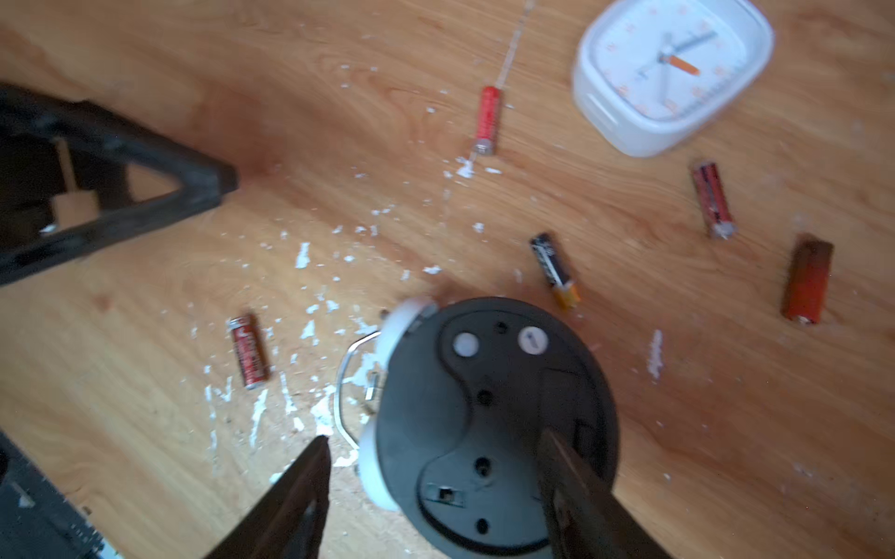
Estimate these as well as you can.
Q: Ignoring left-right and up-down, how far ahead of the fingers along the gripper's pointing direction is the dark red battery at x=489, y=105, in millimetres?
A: 199
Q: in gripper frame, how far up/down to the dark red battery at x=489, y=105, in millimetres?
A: up by 87
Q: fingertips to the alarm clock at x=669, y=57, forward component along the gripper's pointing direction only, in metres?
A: 0.173
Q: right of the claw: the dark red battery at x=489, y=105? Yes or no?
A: yes
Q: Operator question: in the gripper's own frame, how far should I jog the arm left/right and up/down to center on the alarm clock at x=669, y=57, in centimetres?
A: right by 14.5, then up by 11.3
